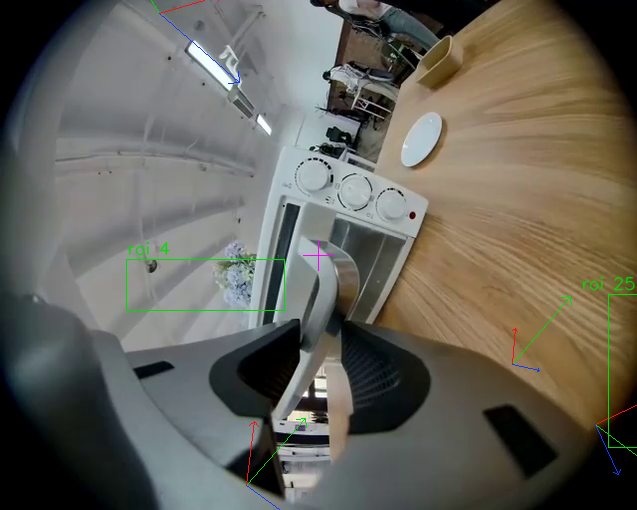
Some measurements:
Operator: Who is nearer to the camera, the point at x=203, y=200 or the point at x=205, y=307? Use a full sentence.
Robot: Comparing the point at x=203, y=200 with the point at x=205, y=307, the nearer to the camera is the point at x=203, y=200.
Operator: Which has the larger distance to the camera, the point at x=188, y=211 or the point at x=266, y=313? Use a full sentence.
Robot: Given the point at x=188, y=211 and the point at x=266, y=313, the farther one from the lens is the point at x=188, y=211.
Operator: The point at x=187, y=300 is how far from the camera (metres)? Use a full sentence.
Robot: The point at x=187, y=300 is at a depth of 3.41 m.
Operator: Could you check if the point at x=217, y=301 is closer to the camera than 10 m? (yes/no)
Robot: yes
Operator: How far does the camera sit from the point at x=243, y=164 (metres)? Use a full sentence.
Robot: The range from the camera to the point at x=243, y=164 is 4.20 m.
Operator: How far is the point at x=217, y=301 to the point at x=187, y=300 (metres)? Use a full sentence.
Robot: The actual distance between the point at x=217, y=301 and the point at x=187, y=300 is close to 1.90 m.
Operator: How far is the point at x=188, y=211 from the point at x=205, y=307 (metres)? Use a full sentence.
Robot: Measured point to point, the point at x=188, y=211 and the point at x=205, y=307 are 3.53 m apart.
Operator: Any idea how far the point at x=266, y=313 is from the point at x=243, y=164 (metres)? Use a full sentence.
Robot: distance from the point at x=266, y=313 to the point at x=243, y=164 is roughly 5.48 m
